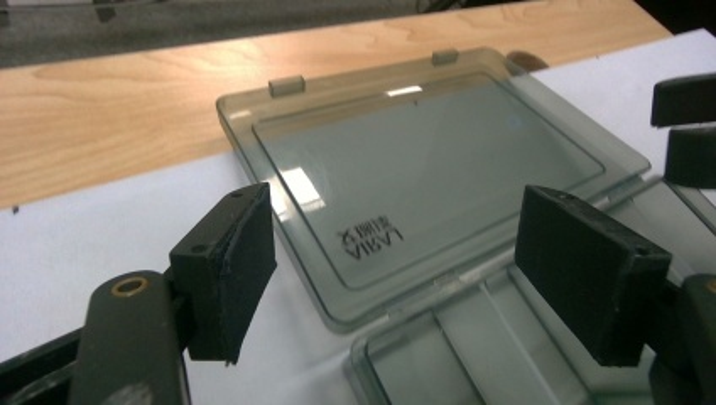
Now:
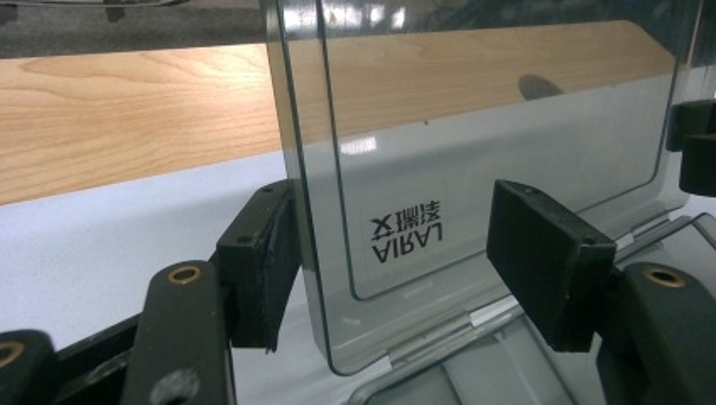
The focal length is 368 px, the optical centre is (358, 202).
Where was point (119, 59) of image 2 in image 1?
[122, 61]
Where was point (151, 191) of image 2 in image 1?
[165, 181]
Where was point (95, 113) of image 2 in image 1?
[106, 114]
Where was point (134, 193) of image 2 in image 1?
[150, 183]
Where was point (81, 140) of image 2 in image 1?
[96, 139]
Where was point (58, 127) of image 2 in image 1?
[73, 128]
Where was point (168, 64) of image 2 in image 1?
[169, 63]
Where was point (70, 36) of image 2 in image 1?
[62, 39]
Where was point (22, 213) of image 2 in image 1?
[54, 207]
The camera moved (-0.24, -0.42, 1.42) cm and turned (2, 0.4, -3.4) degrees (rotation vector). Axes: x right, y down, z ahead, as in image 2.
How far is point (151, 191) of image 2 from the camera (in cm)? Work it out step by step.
In image 1: (165, 181)
Lens distortion: small
Without the rotation = (165, 181) rotated by (-2, -0.4, 3.4) degrees = (163, 182)
Parallax in x = 163 - 151 = 12 px
Pixels from centre = 163 - 358 = -195 px
Depth = (focal length · move right - pixels from centre · move ahead) / parallax = (368 · (-0.24) - (-195) · 1.42) / 12 = (-88.32 - (-276.9)) / 12 = 188.58 / 12 = 15.7 cm
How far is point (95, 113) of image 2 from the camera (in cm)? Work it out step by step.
In image 1: (106, 114)
Lens distortion: small
Without the rotation = (106, 114) rotated by (-2, -0.4, 3.4) degrees = (110, 112)
Parallax in x = 110 - 95 = 15 px
Pixels from centre = 110 - 358 = -248 px
Depth = (focal length · move right - pixels from centre · move ahead) / parallax = (368 · (-0.24) - (-248) · 1.42) / 15 = (-88.32 - (-352.16)) / 15 = 263.84 / 15 = 17.6 cm
